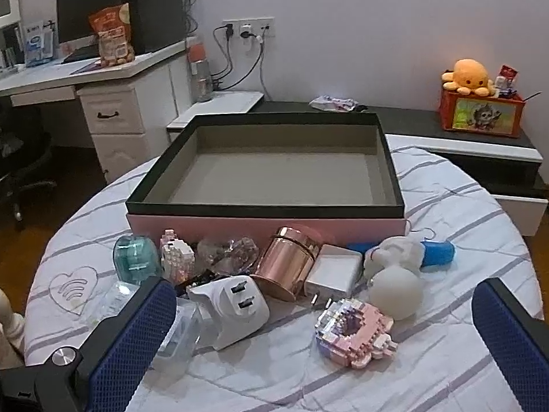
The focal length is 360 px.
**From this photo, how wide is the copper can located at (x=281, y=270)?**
41 mm

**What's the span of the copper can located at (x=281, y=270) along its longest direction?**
62 mm

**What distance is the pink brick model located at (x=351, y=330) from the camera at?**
259 mm

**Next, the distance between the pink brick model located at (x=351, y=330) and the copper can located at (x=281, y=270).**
76 mm

